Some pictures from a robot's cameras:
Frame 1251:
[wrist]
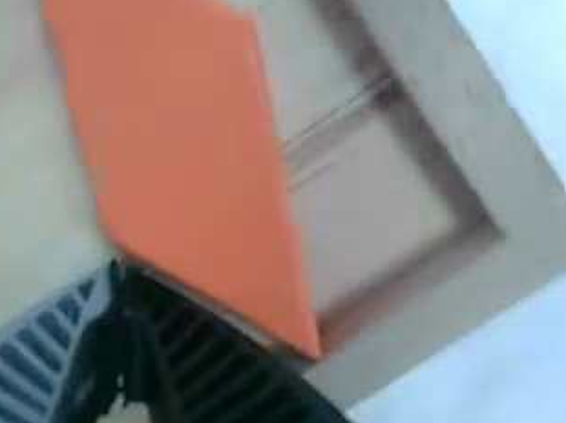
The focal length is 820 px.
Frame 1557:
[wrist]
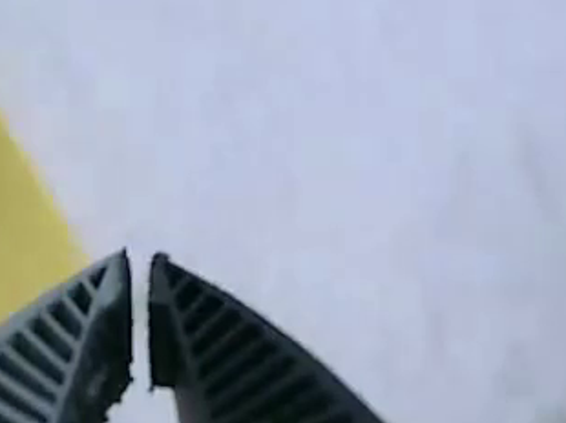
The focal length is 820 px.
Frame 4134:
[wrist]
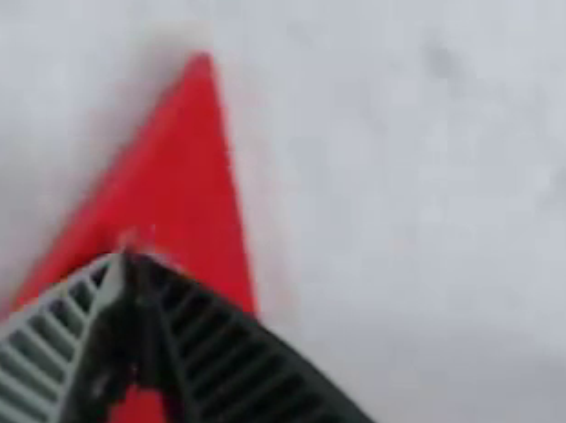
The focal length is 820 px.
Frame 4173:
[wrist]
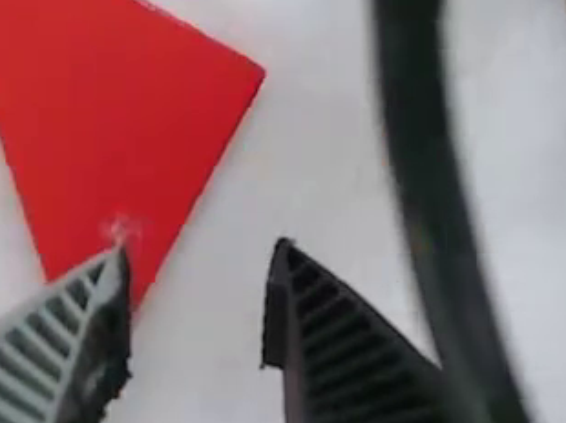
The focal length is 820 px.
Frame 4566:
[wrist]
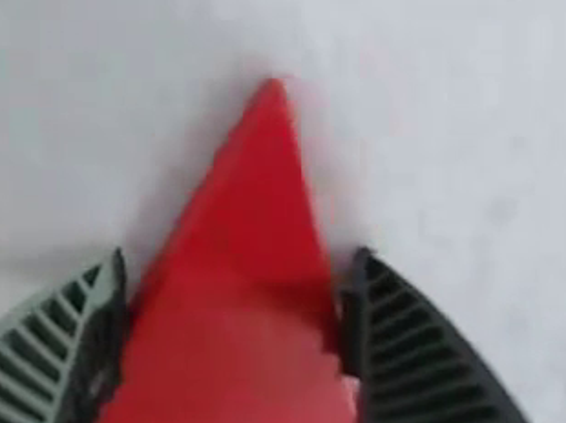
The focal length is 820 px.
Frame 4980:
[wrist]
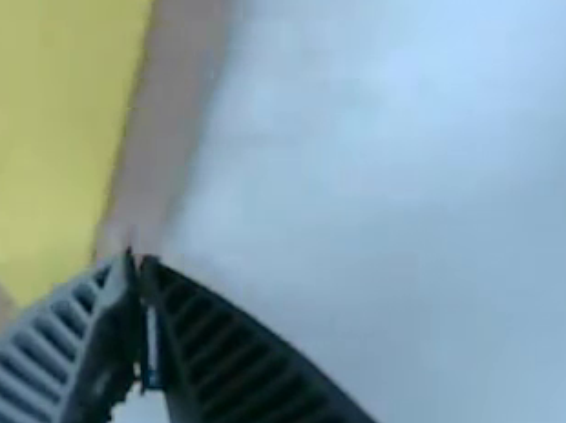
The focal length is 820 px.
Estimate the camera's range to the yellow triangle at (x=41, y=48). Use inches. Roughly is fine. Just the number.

5

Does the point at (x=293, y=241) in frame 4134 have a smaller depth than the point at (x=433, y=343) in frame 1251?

Nope

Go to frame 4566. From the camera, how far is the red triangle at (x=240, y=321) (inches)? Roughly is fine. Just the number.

5

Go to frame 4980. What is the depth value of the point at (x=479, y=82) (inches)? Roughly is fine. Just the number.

5

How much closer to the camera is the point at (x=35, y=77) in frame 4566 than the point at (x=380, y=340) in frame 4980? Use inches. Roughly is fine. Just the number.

2

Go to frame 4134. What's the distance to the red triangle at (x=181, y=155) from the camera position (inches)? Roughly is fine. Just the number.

5

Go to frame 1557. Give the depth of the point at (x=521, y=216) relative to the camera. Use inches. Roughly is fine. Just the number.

8

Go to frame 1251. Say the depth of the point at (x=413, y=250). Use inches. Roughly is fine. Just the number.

5

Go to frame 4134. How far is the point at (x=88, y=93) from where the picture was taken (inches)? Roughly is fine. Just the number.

5

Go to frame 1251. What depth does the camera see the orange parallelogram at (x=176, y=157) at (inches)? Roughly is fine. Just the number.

4

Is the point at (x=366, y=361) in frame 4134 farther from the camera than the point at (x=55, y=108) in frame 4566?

Yep

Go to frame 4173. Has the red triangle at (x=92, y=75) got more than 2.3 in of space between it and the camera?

Yep

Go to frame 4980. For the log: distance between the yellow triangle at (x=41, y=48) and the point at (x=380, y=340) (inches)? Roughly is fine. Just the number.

3

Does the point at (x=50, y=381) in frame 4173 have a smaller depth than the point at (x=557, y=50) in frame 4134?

Yep

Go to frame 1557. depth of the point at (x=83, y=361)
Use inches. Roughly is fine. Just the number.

4

